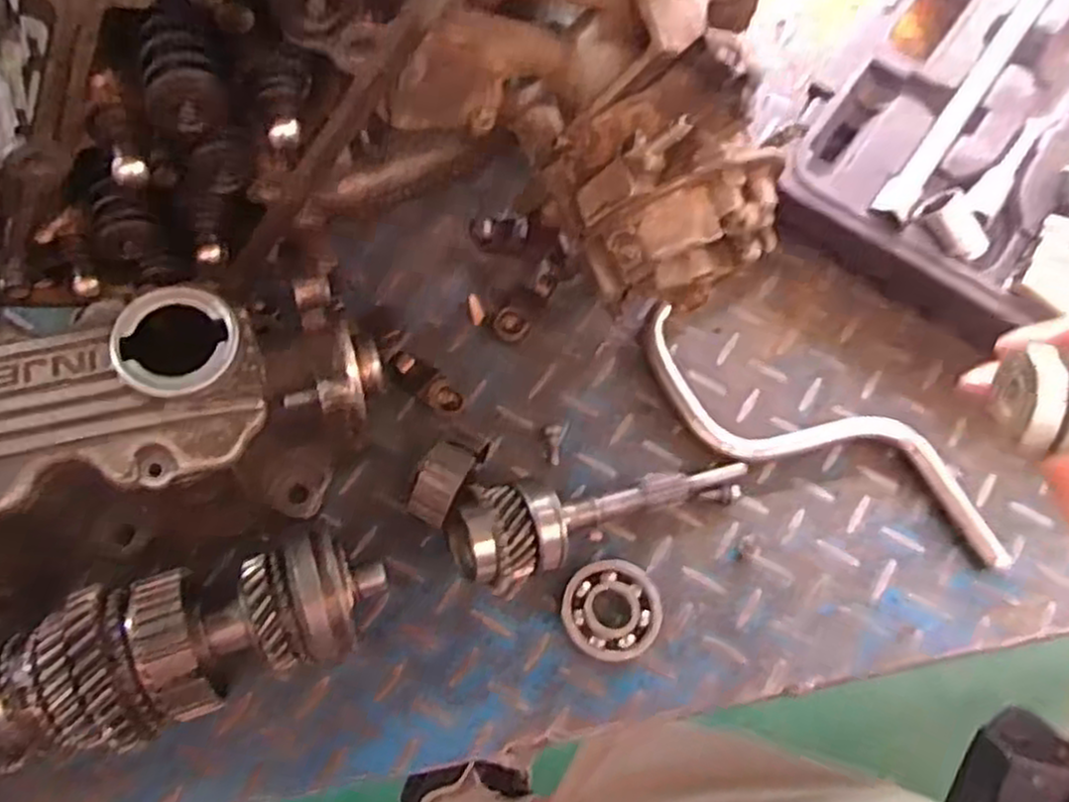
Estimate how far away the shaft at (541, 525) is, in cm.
41.1
